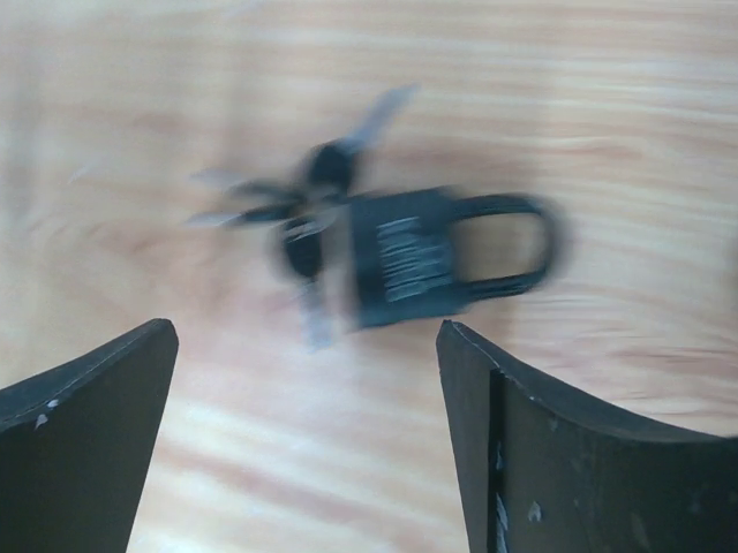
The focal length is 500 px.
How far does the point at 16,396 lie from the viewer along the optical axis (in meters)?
0.082

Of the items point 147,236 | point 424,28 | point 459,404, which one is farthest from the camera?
point 147,236

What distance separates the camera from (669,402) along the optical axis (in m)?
0.210

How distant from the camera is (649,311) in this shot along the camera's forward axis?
0.209 metres

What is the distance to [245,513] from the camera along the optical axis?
0.253 meters

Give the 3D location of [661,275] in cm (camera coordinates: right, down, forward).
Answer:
(11.5, 0.0, 20.7)

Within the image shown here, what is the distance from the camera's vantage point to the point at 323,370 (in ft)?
0.784

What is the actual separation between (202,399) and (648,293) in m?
0.212

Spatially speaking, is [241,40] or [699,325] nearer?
[699,325]

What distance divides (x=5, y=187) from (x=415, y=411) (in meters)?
0.267

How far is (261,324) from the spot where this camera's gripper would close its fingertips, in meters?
0.102

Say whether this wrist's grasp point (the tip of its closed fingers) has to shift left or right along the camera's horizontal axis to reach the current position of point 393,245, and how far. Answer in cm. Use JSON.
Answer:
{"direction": "right", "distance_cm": 3.0}

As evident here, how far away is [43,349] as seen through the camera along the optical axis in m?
0.274

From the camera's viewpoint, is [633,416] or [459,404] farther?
[459,404]

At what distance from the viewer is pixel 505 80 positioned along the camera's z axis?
0.213m

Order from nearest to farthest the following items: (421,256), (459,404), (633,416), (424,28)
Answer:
(633,416), (459,404), (421,256), (424,28)

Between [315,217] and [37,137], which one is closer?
[315,217]

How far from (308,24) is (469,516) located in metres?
0.213

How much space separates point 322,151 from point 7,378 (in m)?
0.242

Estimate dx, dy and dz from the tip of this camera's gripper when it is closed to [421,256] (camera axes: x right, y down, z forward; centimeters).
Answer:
(4.1, -2.5, 5.0)

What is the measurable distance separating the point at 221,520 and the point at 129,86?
0.236m

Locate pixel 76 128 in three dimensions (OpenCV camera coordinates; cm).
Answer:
(-16.3, -8.3, 25.9)

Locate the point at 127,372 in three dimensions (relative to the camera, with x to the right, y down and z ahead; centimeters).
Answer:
(-5.5, 2.2, 10.8)

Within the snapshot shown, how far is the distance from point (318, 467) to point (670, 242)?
183 mm

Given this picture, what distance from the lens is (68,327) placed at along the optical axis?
0.882 ft

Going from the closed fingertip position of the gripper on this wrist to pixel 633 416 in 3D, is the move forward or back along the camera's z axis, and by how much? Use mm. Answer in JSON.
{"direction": "back", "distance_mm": 64}

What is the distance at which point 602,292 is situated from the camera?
0.695 feet
